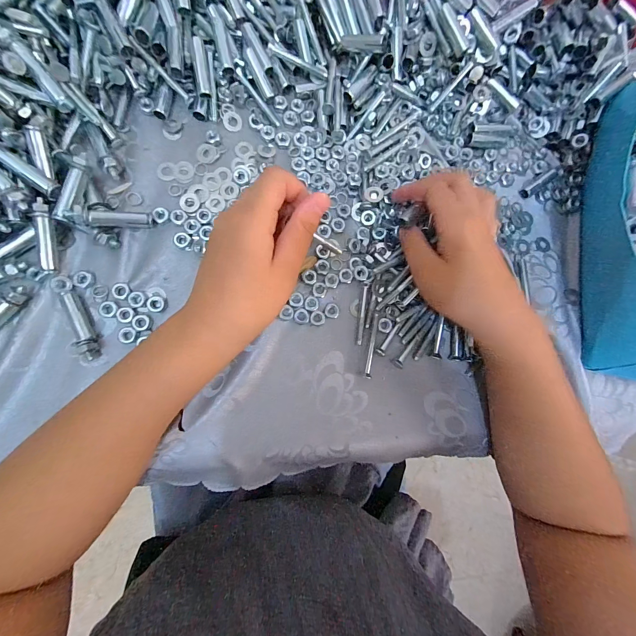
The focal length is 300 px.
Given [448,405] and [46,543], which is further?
[448,405]

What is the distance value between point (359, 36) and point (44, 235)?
0.308 meters

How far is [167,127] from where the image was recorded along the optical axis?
0.848 feet

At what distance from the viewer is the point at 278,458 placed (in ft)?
0.814

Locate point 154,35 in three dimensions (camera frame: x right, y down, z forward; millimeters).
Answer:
(-132, -230, 240)

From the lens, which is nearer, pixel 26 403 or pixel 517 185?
pixel 26 403

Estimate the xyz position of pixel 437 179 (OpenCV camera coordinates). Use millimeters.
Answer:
(93, -107, 228)

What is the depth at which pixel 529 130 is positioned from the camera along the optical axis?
30.4cm

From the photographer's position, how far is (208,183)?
25.8cm

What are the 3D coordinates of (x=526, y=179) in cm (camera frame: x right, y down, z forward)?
(21.5, -14.2, 30.4)

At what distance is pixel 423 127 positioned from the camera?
0.289 metres

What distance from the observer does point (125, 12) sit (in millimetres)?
230

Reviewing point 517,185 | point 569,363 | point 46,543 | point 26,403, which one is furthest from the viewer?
point 517,185

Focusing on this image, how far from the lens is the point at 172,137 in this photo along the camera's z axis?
260mm

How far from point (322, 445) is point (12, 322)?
10.20 inches

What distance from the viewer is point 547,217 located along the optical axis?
306 mm

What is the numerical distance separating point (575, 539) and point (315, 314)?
285 millimetres

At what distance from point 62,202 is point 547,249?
0.433m

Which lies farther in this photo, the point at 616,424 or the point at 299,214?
the point at 616,424

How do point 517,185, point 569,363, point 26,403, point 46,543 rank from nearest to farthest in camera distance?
point 46,543
point 26,403
point 569,363
point 517,185

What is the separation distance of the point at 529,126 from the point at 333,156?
0.688ft

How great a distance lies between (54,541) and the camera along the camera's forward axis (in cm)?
18.0

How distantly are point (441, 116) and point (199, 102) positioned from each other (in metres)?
0.228
